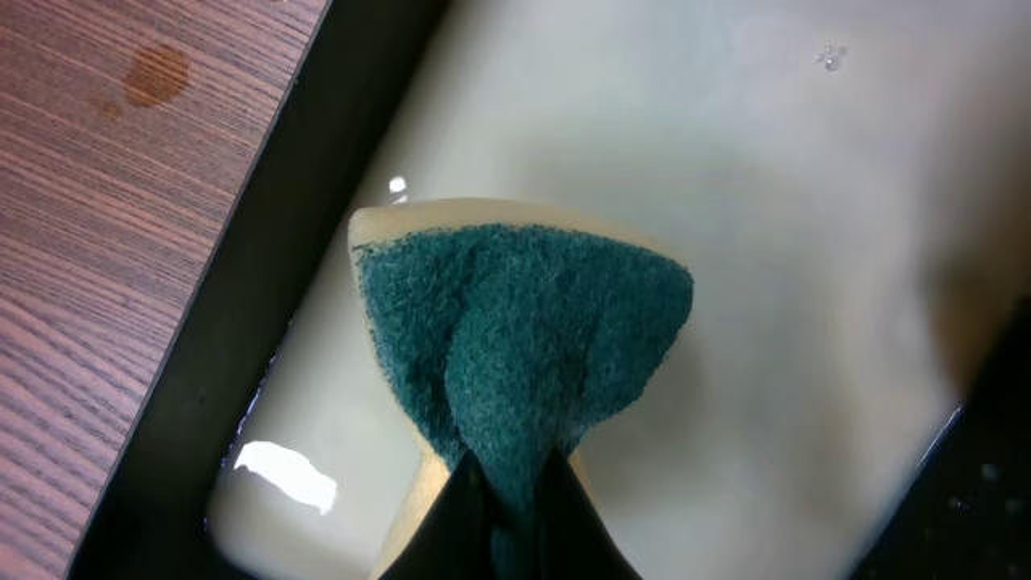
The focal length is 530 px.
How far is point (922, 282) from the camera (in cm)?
13.7
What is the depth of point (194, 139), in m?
0.144
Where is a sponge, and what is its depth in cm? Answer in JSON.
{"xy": [527, 308], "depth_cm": 9.0}
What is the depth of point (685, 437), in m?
0.144
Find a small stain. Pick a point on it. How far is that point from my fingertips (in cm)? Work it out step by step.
Where the fingertips would meet: at (511, 476), depth ≈ 9.5 cm
Small stain: at (158, 73), depth ≈ 14.3 cm
Ahead = object depth − fingertip depth = 14.3 − 9.5 = 4.8 cm
Right of the fingertips ≈ -9.8 cm
Down from the fingertips ≈ -9.4 cm
Total distance = √(ahead² + right² + down²) = √(4.8² + (-9.8)² + (-9.4)²) = 14.4 cm
